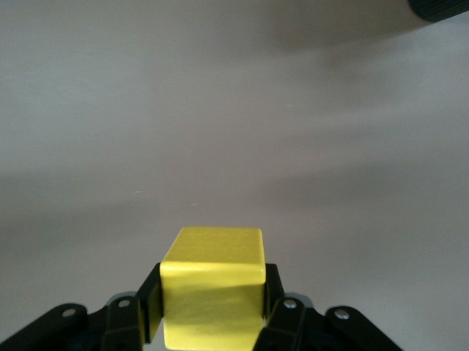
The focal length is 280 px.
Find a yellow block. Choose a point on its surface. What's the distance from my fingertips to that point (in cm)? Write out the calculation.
Where the fingertips would meet: at (217, 279), depth: about 16.4 cm
Yellow block: at (212, 268), depth: about 13.4 cm
Forward = object depth - fingertip depth = 13.4 - 16.4 = -3.0 cm
Right of the fingertips: about 0.0 cm
Down from the fingertips: about -1.6 cm
Total distance = sqrt(forward^2 + right^2 + down^2) = sqrt((-3.0)^2 + 0.0^2 + (-1.6)^2) = 3.4 cm
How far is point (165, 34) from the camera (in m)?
0.413
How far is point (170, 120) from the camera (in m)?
0.445
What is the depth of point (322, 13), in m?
0.417
